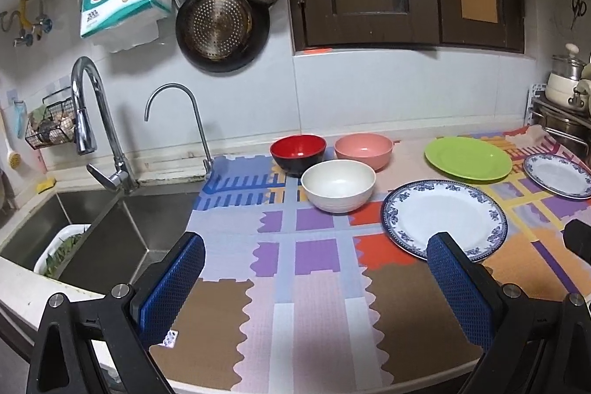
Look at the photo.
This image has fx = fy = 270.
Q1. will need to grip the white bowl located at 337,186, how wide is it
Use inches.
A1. 4.7 in, roughly.

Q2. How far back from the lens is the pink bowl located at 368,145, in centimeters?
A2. Estimated at 58.7 cm.

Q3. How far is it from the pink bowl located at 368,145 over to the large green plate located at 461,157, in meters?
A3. roughly 0.219 m

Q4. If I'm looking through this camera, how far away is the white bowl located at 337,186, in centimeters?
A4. Its depth is about 47.8 cm.

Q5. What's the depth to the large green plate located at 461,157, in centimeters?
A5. Maybe 55.0 cm.

